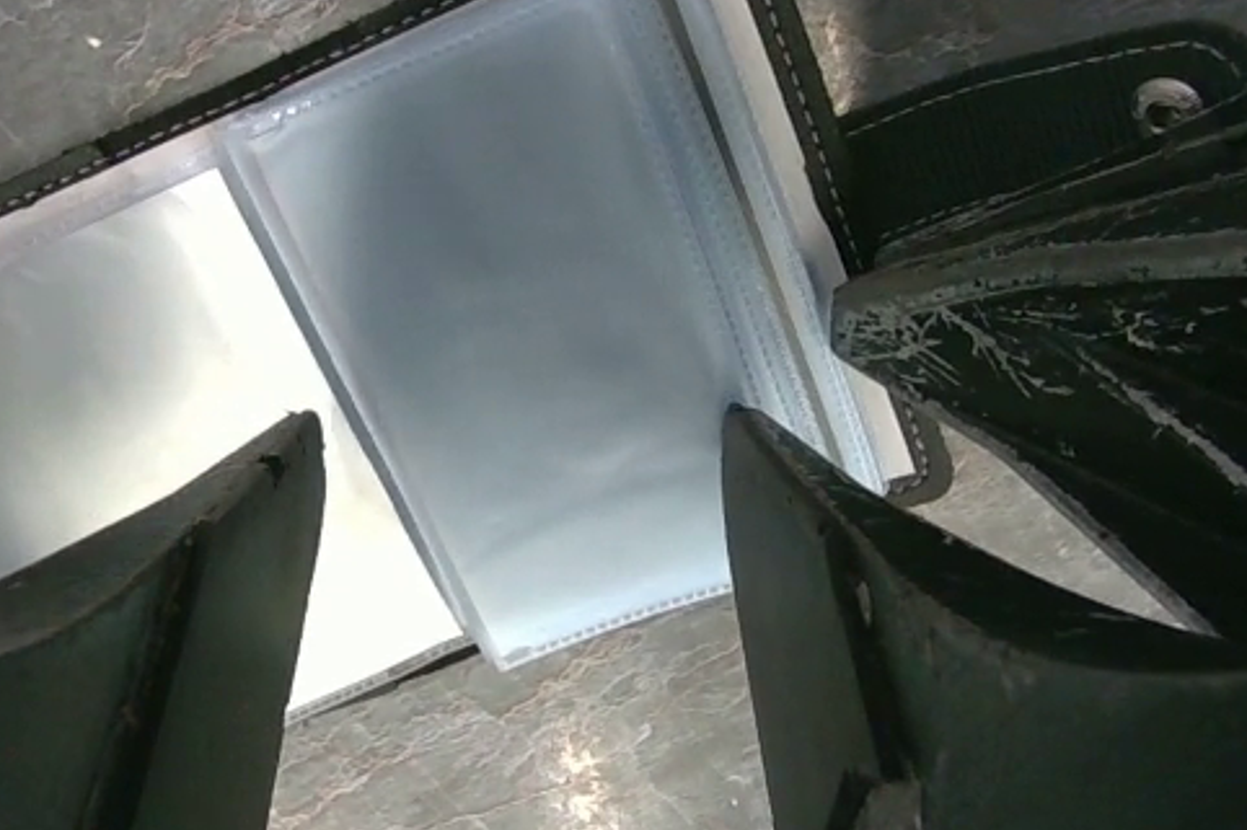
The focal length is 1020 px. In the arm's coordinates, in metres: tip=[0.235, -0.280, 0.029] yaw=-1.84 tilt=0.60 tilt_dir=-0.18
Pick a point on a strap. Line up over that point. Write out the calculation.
Strap: pixel (950, 146)
Going straight down, the gripper lands at: (521, 431)
Offset right in the picture ~ 0.063 m
Offset up in the picture ~ 0.042 m
Picture right, in the arm's axes = (cos(yaw), sin(yaw)) = (cos(-1.84), sin(-1.84)) = (-0.266, -0.964)
Picture up, in the arm's axes = (-sin(yaw), cos(yaw)) = (0.964, -0.266)
Move = offset right * picture right + offset up * picture up = 0.063 * (-0.266, -0.964) + 0.042 * (0.964, -0.266) = (0.024, -0.072) m
New position = tip + move = (0.235, -0.280) + (0.024, -0.072) = (0.259, -0.352) m
Distance to move = sqrt(0.024**2 + (-0.072)**2) = 0.076 m
Lined up before moving (within 0.02 m)? 0.076 >= 0.02, so no
